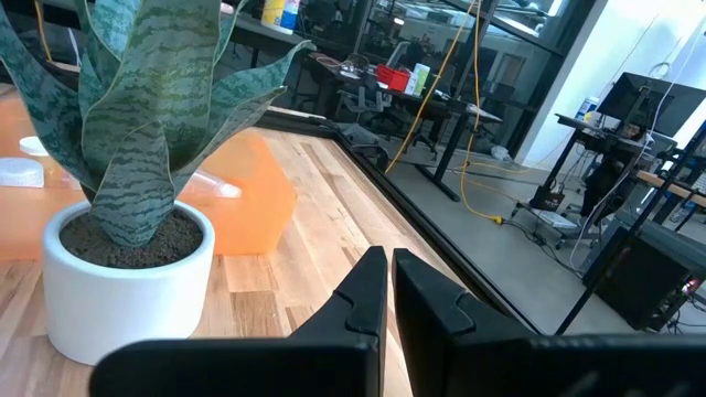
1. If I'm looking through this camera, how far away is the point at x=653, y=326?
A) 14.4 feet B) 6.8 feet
B) 6.8 feet
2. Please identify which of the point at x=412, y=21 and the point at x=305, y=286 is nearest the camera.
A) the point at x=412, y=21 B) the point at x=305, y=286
B) the point at x=305, y=286
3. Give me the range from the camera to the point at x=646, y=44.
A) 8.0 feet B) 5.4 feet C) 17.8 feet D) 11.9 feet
D) 11.9 feet
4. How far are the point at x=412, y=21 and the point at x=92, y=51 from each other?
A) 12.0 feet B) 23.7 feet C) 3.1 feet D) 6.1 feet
A) 12.0 feet
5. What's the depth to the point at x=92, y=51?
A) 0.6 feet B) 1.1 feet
A) 0.6 feet
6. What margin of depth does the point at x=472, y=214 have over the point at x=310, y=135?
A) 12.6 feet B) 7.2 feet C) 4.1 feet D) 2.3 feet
B) 7.2 feet
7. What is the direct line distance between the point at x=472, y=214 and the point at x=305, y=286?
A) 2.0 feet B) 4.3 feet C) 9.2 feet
C) 9.2 feet
